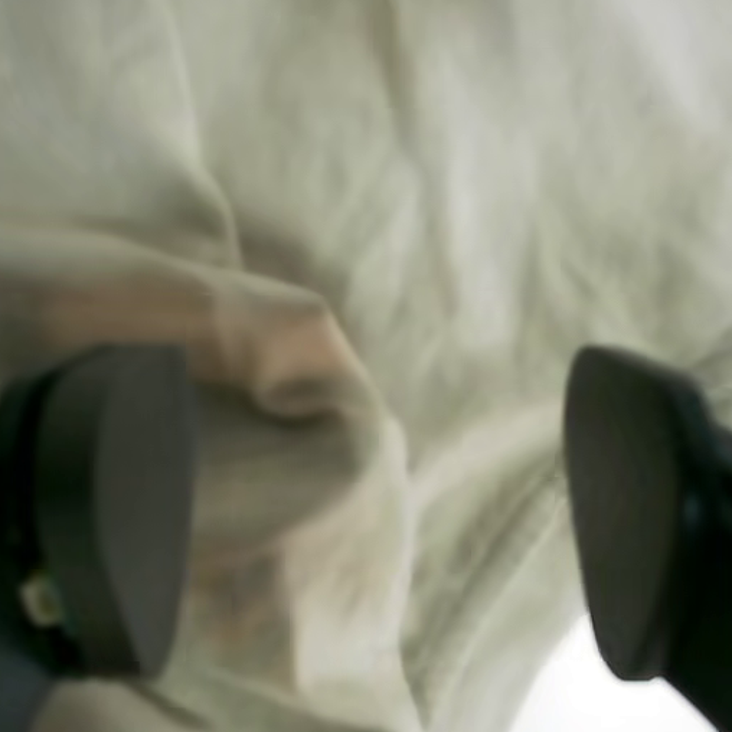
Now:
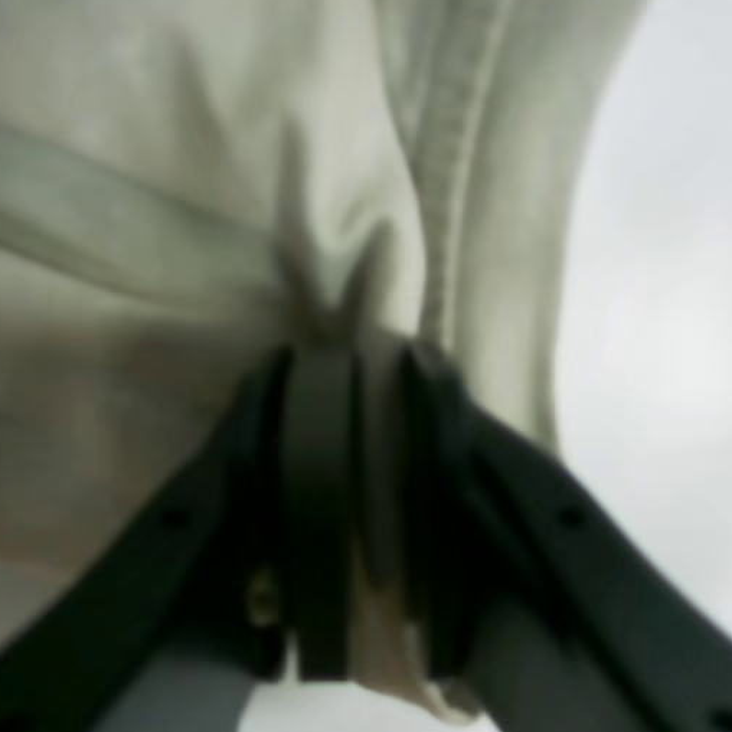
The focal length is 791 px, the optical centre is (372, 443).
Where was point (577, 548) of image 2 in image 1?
on the gripper
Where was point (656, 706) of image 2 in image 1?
on the gripper
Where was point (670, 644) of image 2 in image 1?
on the gripper
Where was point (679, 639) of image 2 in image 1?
on the gripper
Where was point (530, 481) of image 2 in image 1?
on the gripper
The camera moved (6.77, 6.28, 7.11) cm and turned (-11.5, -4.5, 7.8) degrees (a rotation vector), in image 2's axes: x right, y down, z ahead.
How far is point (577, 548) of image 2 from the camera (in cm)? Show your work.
In image 1: it moves with the camera, so can't triangulate
Depth by eye ≈ 7.8 cm
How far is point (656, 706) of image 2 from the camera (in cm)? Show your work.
In image 1: it moves with the camera, so can't triangulate
Depth by eye ≈ 6.0 cm
